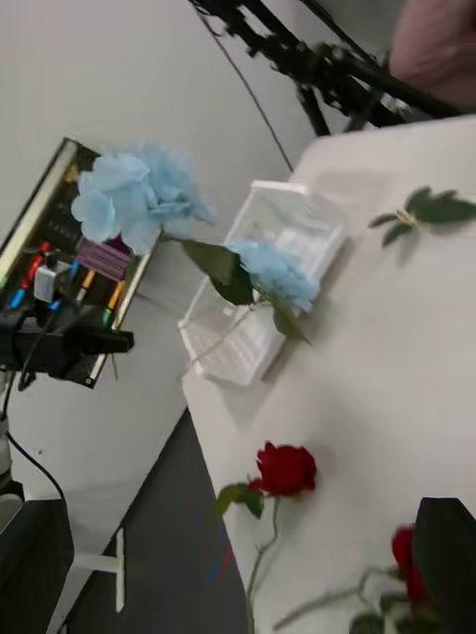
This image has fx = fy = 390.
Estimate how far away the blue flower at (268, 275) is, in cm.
63.5
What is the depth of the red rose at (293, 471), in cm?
52.2
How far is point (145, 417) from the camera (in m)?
2.83
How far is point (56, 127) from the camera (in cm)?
198.0
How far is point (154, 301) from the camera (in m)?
2.51
